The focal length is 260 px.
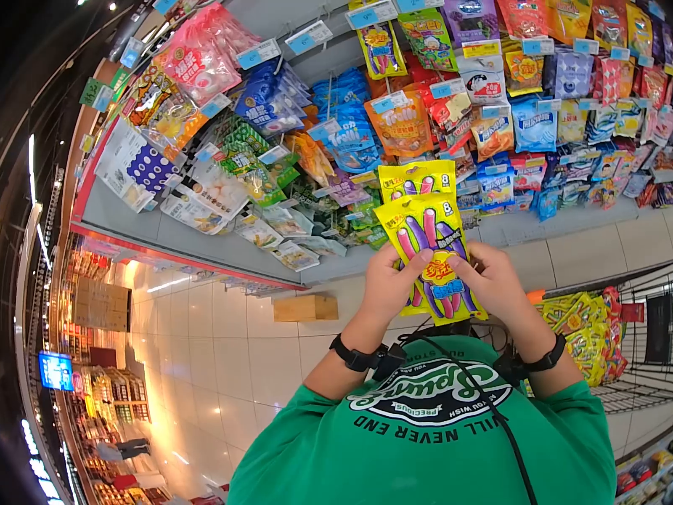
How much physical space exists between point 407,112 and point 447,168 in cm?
43.0

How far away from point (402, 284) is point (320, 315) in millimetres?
1293

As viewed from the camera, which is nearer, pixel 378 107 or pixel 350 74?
pixel 378 107

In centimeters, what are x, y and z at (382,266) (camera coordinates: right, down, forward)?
(6.2, 1.8, 34.4)

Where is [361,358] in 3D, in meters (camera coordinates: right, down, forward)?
(0.036, 0.159, 0.364)

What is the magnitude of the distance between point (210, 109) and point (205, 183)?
1.363 ft

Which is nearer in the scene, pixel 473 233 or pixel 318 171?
pixel 318 171

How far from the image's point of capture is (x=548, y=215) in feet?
3.099

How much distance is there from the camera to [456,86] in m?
0.443

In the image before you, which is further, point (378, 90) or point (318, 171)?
point (318, 171)

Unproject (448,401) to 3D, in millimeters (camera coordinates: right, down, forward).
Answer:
(135, 185, 260)

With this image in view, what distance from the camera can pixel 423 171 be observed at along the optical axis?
305mm

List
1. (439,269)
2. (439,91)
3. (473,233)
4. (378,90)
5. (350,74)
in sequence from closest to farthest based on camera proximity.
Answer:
(439,269)
(439,91)
(378,90)
(350,74)
(473,233)

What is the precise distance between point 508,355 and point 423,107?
0.625 meters

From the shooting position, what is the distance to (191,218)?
0.969m

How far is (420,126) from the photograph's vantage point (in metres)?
0.649

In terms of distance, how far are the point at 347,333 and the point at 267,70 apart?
2.214 feet

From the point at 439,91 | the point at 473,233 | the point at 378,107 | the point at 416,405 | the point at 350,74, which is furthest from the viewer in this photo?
the point at 473,233

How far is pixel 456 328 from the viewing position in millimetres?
538

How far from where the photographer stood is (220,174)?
830mm

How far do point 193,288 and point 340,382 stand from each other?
284.0cm

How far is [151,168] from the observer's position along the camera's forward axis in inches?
24.57

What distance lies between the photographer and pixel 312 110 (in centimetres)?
75.5
